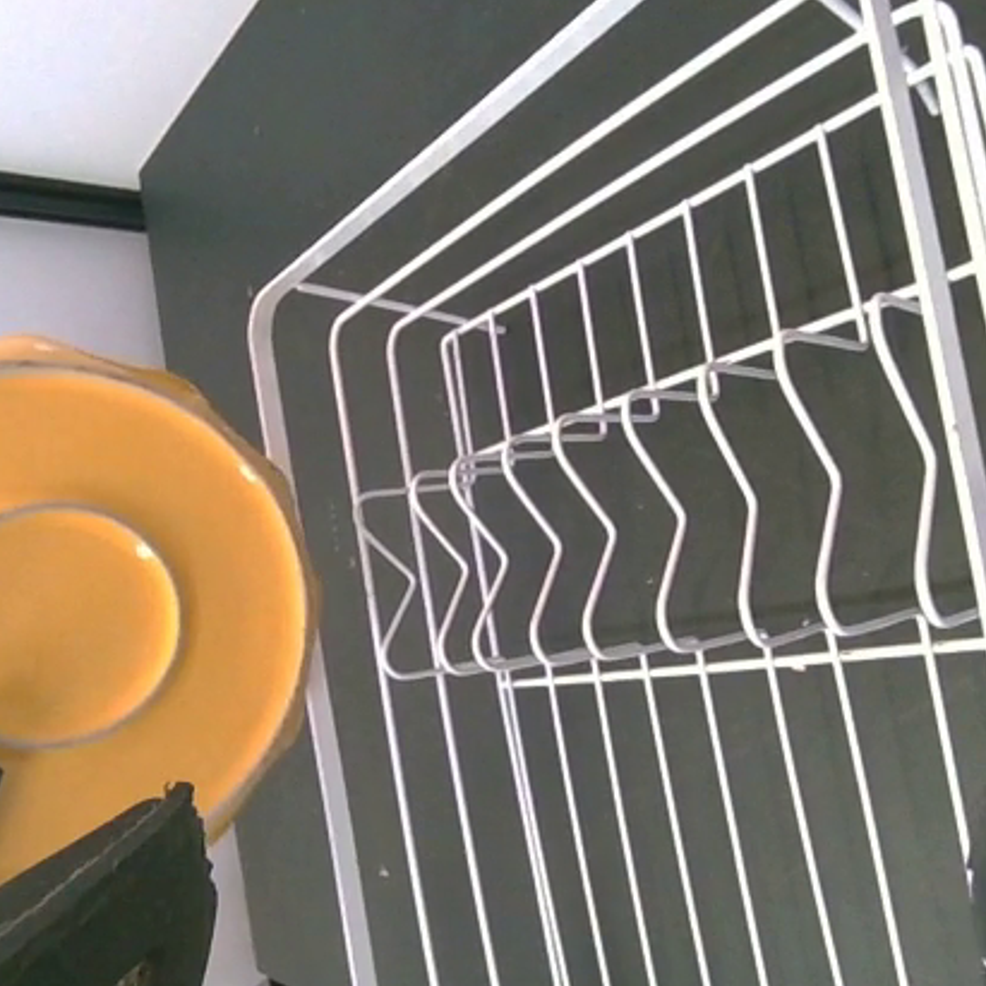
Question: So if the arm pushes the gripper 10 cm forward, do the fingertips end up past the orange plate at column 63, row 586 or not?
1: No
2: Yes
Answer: 1

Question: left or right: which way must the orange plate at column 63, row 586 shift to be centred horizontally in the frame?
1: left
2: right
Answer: 2

